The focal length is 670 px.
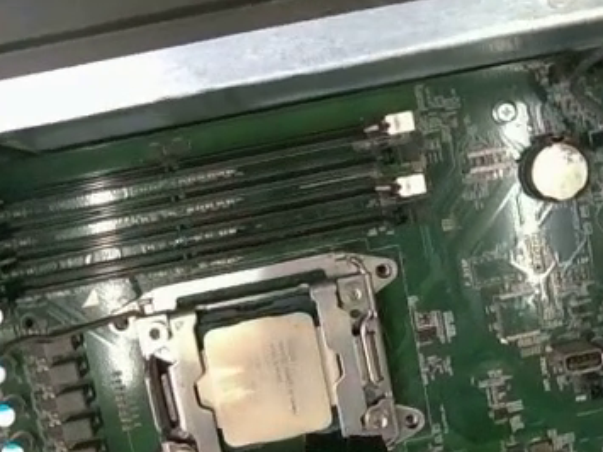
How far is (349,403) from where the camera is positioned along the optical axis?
0.784ft

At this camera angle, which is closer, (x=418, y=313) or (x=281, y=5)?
(x=281, y=5)

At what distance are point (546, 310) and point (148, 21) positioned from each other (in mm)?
202

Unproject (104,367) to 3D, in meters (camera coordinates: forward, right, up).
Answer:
(0.243, -0.071, -0.051)

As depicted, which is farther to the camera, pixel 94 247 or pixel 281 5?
pixel 94 247

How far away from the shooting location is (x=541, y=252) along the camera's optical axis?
0.244 meters

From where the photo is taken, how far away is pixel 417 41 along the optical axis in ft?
0.287

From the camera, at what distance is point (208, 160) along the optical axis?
0.236 metres

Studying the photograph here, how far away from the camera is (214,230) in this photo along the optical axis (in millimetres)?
238

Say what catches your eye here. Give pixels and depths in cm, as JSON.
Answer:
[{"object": "socket", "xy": [223, 208], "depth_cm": 23.7}]

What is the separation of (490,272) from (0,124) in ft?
0.633

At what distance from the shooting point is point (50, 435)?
24.4 centimetres

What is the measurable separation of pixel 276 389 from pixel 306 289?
3.7 centimetres

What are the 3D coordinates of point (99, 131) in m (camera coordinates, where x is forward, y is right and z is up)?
(0.232, -0.070, 0.033)

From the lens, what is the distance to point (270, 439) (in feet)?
0.783

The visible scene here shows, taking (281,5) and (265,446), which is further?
(265,446)

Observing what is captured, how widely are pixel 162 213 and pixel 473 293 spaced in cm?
11.5

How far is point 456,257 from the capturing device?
24.3 cm
